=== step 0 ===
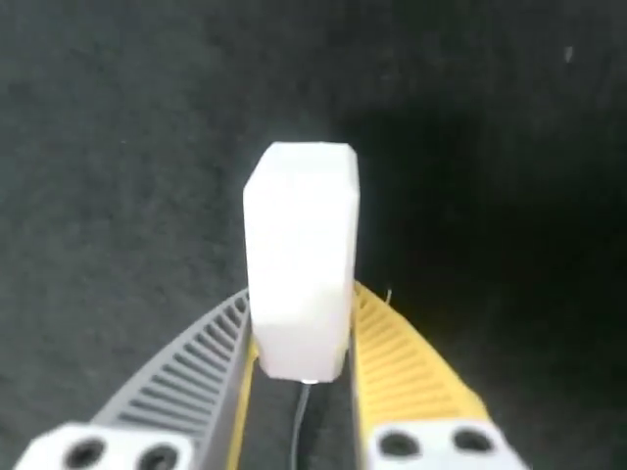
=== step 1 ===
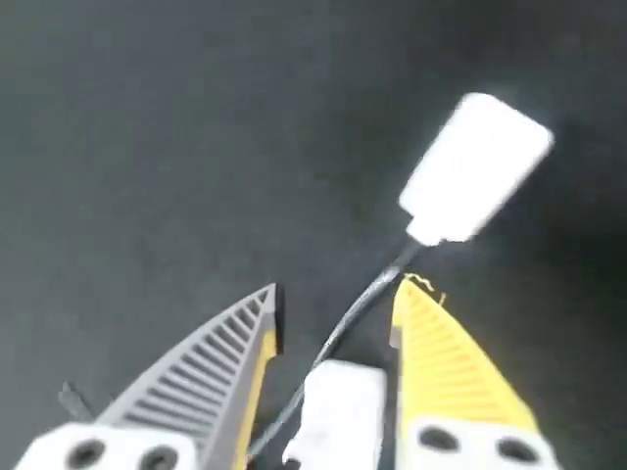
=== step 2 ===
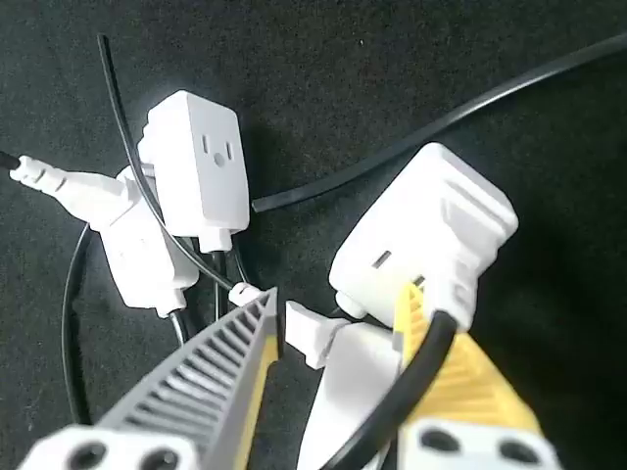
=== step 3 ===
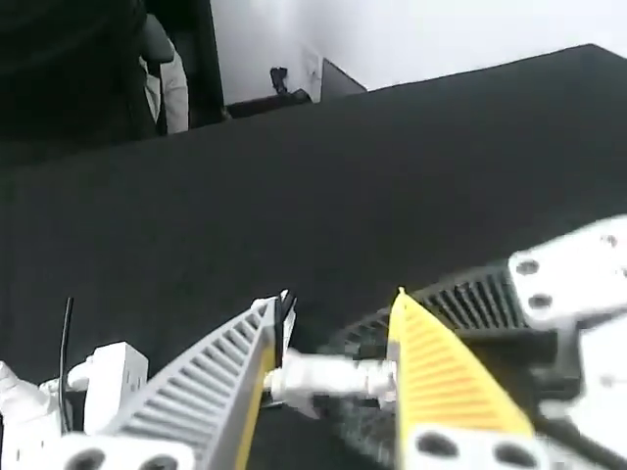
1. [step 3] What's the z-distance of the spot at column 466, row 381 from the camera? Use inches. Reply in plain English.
The spot at column 466, row 381 has a depth from the camera of 3.5 in.
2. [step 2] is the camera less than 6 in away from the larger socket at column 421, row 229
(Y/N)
Y
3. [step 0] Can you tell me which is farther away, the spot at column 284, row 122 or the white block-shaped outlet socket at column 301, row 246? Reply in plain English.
Between the white block-shaped outlet socket at column 301, row 246 and the spot at column 284, row 122, the one that lies farther from the camera is the spot at column 284, row 122.
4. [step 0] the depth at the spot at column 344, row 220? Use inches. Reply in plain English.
The camera is separated from the spot at column 344, row 220 by 3.6 in.
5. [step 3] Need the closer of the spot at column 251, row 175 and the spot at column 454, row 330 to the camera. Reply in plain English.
Of the spot at column 251, row 175 and the spot at column 454, row 330, the shallower in depth is the spot at column 454, row 330.
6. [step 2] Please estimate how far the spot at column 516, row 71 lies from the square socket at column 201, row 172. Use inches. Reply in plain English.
The distance separating the spot at column 516, row 71 and the square socket at column 201, row 172 is roughly 4.2 in.
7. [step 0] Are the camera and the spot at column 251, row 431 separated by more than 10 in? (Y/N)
N
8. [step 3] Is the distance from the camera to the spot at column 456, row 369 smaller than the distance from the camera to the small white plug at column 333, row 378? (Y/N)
Y
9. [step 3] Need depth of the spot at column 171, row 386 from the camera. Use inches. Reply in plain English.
From the lens, the spot at column 171, row 386 is about 3.5 in away.
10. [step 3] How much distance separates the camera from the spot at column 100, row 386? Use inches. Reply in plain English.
The estimated depth of the spot at column 100, row 386 from the camera is 9.6 in.
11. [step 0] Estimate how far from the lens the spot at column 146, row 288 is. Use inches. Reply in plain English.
The distance between the lens and the spot at column 146, row 288 is 5.9 in.
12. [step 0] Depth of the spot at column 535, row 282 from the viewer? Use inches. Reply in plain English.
The camera is separated from the spot at column 535, row 282 by 4.4 in.
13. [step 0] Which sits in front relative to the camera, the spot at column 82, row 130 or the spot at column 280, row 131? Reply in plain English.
Comparing the spot at column 82, row 130 and the spot at column 280, row 131, the smaller distance from the camera belongs to the spot at column 280, row 131.
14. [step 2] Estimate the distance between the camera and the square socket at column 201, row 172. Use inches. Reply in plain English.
The distance from the camera to the square socket at column 201, row 172 comes out to 5.8 in.
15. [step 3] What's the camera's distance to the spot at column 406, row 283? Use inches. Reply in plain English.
From the lens, the spot at column 406, row 283 is about 13.1 in away.
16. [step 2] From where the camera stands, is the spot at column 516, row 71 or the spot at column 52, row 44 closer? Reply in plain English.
Between the spot at column 516, row 71 and the spot at column 52, row 44, the one more in the foreground is the spot at column 516, row 71.
